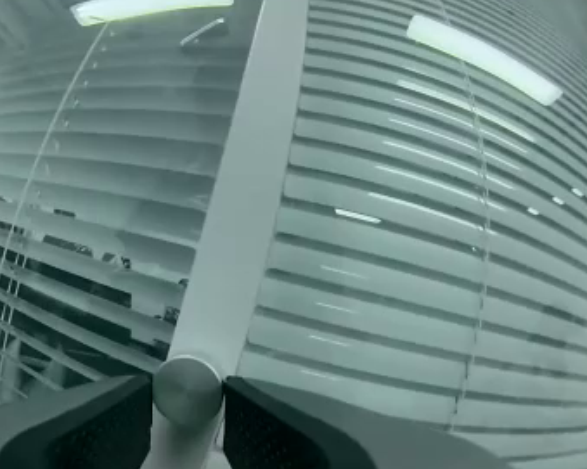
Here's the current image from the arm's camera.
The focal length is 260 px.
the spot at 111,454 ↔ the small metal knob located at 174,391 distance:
4 centimetres
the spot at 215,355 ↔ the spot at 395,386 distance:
9 centimetres
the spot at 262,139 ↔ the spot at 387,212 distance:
7 centimetres
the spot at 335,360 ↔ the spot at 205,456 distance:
7 centimetres
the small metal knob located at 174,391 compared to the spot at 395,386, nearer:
the small metal knob located at 174,391
